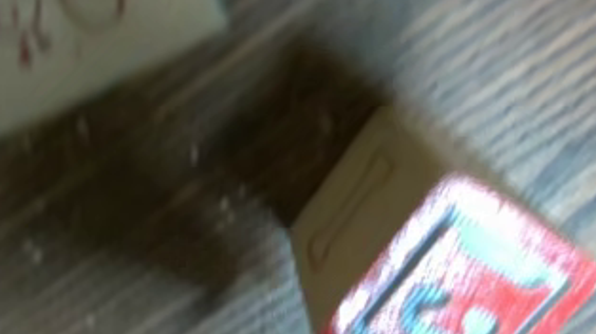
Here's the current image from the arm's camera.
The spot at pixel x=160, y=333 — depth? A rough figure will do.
0.11 m.

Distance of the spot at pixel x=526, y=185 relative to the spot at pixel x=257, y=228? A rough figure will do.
0.05 m.

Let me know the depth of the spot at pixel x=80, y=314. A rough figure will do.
0.11 m.

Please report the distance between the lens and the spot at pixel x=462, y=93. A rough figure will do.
0.10 m.

